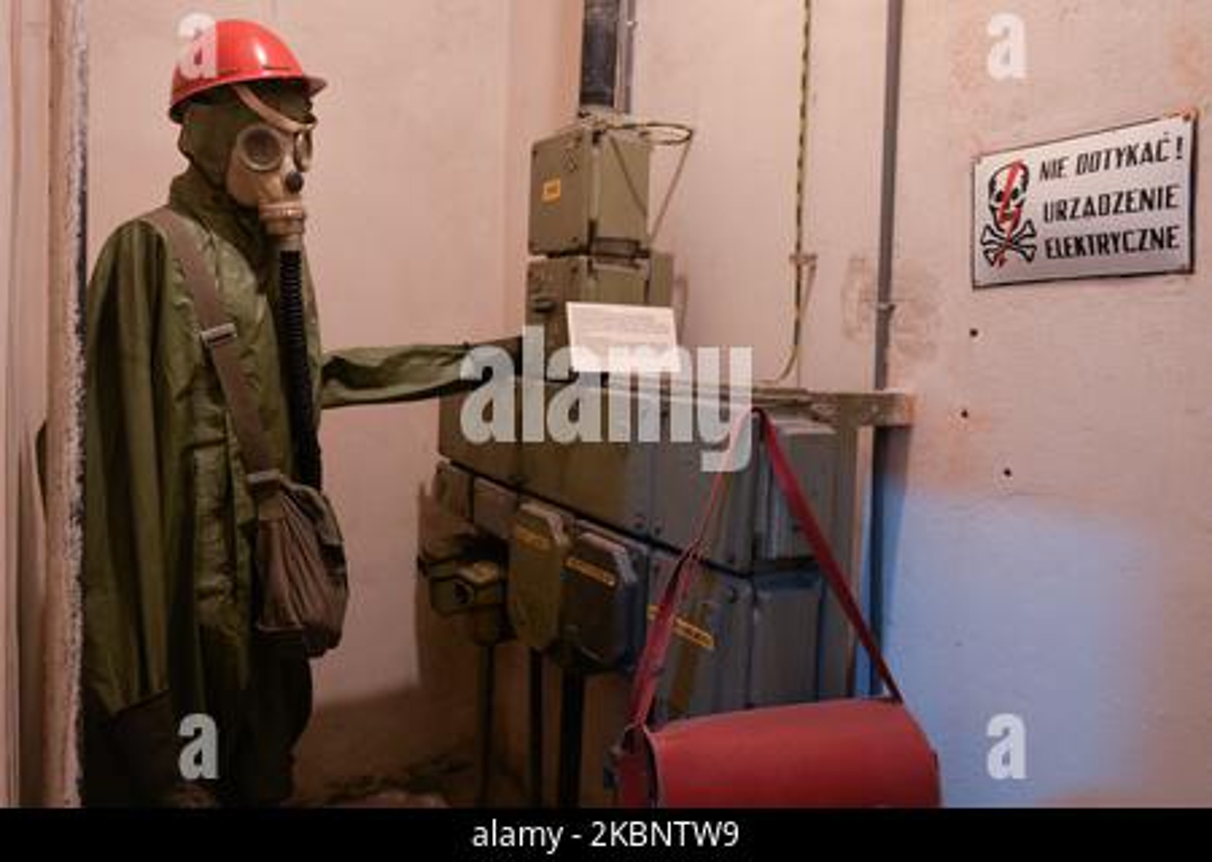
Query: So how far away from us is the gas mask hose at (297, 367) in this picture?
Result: 6.8 ft
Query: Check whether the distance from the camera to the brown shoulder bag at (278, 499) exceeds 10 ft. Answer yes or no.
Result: no
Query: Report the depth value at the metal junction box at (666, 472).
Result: 6.3 ft
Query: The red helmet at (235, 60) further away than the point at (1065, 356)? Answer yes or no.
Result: yes
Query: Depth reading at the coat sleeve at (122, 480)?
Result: 6.4 ft
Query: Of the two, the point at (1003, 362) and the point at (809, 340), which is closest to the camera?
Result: the point at (1003, 362)
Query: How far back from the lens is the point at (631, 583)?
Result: 6.4 ft
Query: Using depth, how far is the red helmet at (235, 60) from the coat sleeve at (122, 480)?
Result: 2.1 ft
